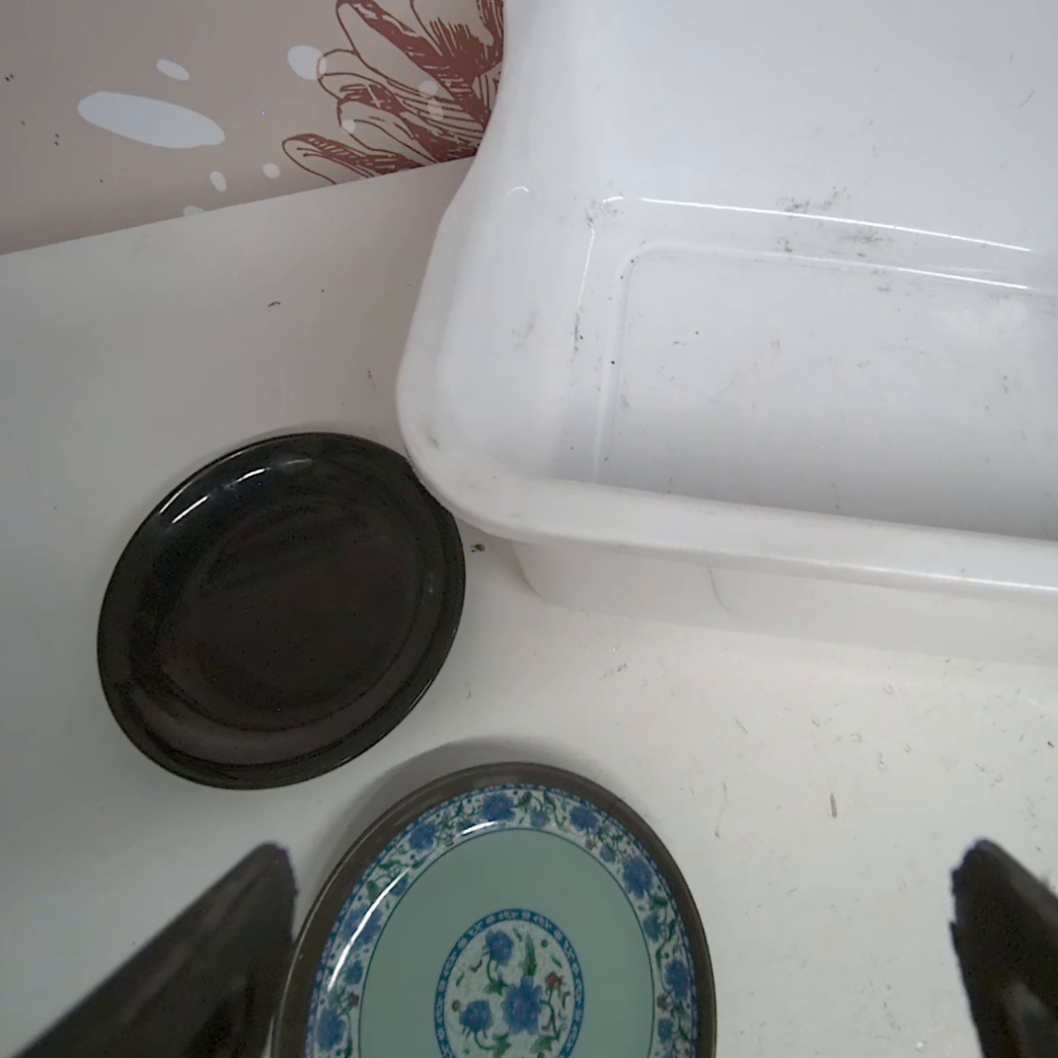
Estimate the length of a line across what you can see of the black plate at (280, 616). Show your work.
True span ≈ 14.4 cm
Edges: (177, 488), (380, 738)
Span in pixels = √((380 − 177)² + (738 − 488)²) = 322 px
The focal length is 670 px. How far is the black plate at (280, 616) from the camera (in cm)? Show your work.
Distance = focal length × true span ÷ span in pixels = 670 × 14.4 ÷ 322 = 30.0 cm
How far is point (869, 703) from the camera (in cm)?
30.4
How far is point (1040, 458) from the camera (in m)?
0.365
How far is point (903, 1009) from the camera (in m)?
0.253
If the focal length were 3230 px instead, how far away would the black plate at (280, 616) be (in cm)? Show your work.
Distance = focal length × true span ÷ span in pixels = 3230 × 14.4 ÷ 322 = 144.4 cm
